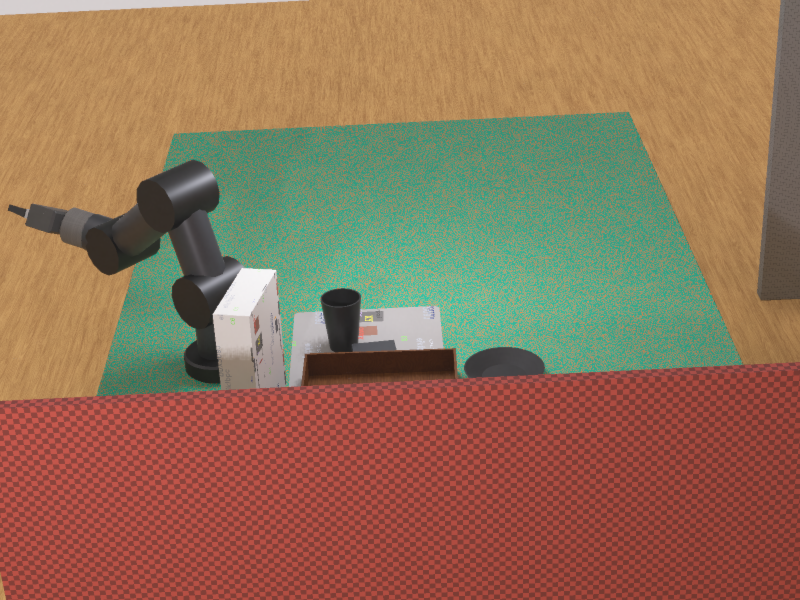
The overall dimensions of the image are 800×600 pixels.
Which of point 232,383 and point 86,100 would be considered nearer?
point 232,383

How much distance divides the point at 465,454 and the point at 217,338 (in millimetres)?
641

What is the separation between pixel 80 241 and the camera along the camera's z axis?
2.882 metres

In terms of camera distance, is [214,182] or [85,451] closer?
[85,451]

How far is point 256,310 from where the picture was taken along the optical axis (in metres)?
2.436

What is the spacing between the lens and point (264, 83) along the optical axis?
19.286 feet

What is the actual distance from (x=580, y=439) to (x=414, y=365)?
758 mm

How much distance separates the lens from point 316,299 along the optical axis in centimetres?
292.9

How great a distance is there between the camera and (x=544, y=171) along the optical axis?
344.4 cm

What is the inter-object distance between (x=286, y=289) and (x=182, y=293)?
39.4cm

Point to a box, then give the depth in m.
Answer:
[250,333], 2.411 m

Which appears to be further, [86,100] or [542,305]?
[86,100]

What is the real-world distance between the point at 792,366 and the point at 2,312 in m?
2.871

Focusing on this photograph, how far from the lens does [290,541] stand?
199.2 cm

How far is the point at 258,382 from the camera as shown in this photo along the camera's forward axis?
8.106 ft

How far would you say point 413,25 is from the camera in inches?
254.34

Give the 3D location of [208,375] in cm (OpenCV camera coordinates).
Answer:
(-34.2, 13.5, 264.9)

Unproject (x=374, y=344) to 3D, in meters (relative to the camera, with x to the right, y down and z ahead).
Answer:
(-0.046, 0.081, 2.706)

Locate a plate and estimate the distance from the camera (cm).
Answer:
(503, 363), 267.1 cm
